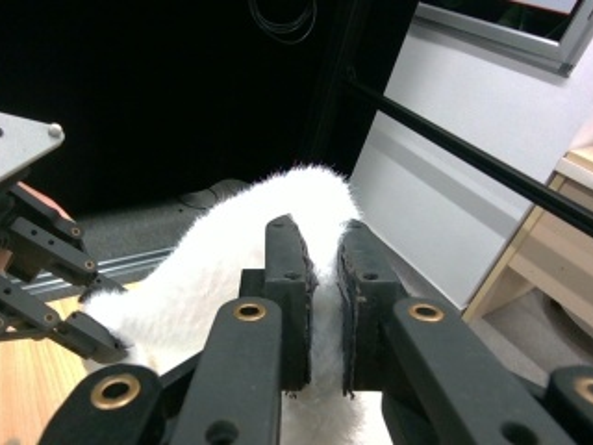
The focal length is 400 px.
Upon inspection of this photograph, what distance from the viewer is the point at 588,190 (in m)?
1.138

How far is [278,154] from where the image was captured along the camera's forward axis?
1.891 metres

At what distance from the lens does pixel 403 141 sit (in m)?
1.587

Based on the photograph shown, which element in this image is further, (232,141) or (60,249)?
(232,141)

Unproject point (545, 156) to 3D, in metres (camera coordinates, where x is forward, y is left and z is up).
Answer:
(1.194, -0.722, 0.191)

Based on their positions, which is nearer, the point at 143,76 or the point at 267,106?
the point at 143,76

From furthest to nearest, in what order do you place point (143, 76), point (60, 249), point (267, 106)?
point (267, 106) > point (143, 76) > point (60, 249)

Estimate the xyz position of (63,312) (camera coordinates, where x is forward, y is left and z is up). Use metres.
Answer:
(0.519, 0.309, -0.119)

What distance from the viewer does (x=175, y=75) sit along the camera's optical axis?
1.391m

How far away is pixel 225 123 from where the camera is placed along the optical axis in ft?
5.376

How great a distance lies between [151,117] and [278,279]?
1.511 m

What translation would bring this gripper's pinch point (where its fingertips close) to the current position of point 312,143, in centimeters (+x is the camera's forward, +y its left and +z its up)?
(141.0, -5.3, 30.3)

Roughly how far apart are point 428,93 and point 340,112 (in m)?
0.317

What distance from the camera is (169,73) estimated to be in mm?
1376

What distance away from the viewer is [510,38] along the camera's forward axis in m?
1.190

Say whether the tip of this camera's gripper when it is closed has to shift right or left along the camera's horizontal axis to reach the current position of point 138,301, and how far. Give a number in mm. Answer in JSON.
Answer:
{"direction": "left", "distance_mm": 88}

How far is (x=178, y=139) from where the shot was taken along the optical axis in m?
1.568

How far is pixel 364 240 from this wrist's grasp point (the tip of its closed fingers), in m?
0.020

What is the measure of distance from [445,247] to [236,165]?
0.947 meters

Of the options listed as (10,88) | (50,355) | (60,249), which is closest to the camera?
(60,249)

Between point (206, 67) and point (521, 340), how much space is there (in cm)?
155.9

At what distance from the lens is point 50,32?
3.595 feet

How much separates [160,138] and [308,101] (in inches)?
26.02

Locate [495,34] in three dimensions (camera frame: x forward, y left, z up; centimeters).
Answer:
(122.1, -59.4, 56.2)

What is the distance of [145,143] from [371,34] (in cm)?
89.4

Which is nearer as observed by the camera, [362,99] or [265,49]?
[362,99]

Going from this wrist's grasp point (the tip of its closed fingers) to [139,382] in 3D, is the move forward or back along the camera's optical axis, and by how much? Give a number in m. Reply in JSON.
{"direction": "back", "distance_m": 0.058}
